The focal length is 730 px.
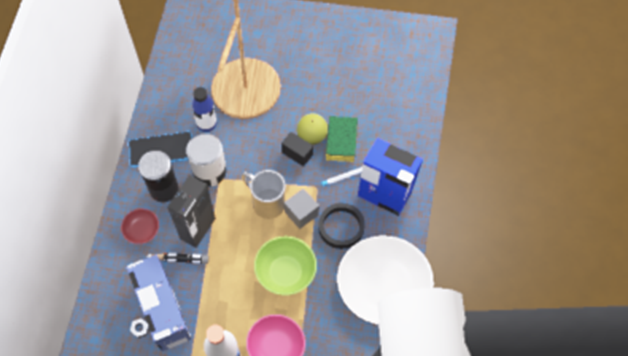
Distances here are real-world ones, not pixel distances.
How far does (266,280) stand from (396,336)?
697mm

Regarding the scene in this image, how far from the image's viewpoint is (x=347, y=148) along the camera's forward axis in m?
1.617

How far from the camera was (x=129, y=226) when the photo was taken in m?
1.552

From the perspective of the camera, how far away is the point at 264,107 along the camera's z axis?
66.13 inches

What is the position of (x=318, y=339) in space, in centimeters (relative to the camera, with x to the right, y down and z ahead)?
(1.0, 32.2, 145.8)

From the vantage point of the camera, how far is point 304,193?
60.76 inches

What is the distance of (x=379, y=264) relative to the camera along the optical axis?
5.012ft

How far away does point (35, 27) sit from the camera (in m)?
1.495

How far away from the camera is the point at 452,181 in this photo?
250.4 cm

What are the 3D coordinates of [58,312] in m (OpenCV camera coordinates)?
(-0.662, 0.346, 1.824)

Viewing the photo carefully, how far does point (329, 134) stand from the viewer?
1632 mm

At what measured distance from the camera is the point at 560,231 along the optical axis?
2.433 meters

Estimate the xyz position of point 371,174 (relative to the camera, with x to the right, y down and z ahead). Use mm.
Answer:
(111, -6, 1484)
